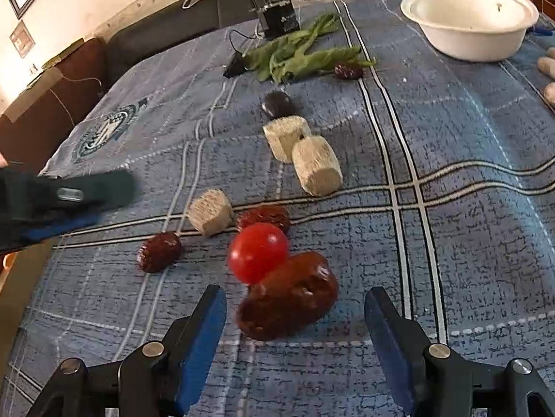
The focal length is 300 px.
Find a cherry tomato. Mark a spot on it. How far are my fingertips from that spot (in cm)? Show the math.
Where the fingertips would meet: at (296, 295), depth ≈ 12.9 cm
Cherry tomato: at (258, 251), depth ≈ 13.2 cm
Ahead = object depth − fingertip depth = 13.2 − 12.9 = 0.3 cm
Right of the fingertips ≈ -1.7 cm
Down from the fingertips ≈ -1.9 cm
Distance = √(ahead² + right² + down²) = √(0.3² + (-1.7)² + (-1.9)²) = 2.6 cm
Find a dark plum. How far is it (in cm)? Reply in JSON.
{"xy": [277, 104], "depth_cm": 22.5}
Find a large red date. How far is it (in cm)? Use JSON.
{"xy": [289, 302], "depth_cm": 11.4}
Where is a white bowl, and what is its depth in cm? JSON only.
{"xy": [470, 20], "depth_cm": 24.3}
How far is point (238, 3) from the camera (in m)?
1.027
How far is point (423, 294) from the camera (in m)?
0.121
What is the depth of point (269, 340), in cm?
12.3
